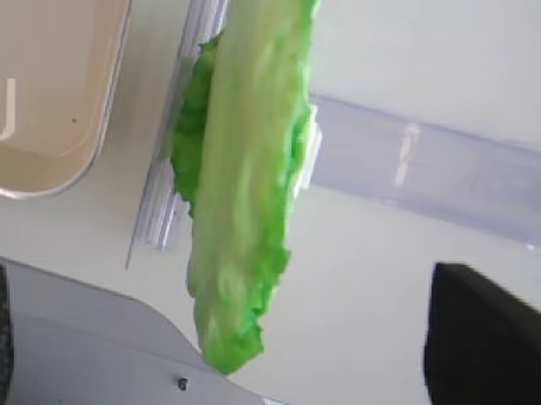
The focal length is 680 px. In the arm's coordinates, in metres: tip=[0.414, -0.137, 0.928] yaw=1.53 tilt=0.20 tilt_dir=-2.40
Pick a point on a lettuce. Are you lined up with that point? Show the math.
Lettuce: pixel (241, 126)
Where the gripper would land: (235, 252)
Offset right in the picture ≈ -0.001 m
Offset up in the picture ≈ 0.025 m
Picture right, in the arm's axes = (cos(yaw), sin(yaw)) = (cos(1.53), sin(1.53)) = (0.041, 0.999)
Picture up, in the arm's axes = (-sin(yaw), cos(yaw)) = (-0.999, 0.041)
Move = offset right × picture right + offset up × picture up = -0.001 × (0.041, 0.999) + 0.025 × (-0.999, 0.041) = (-0.025, 0.000) m
Target = tip + move = (0.414, -0.137) + (-0.025, 0.000) = (0.389, -0.137) m
Length of the move = √((-0.025)² + 0.000²) = 0.025 m
Lined up (within 0.02 m)? 0.025 ≥ 0.02, so no
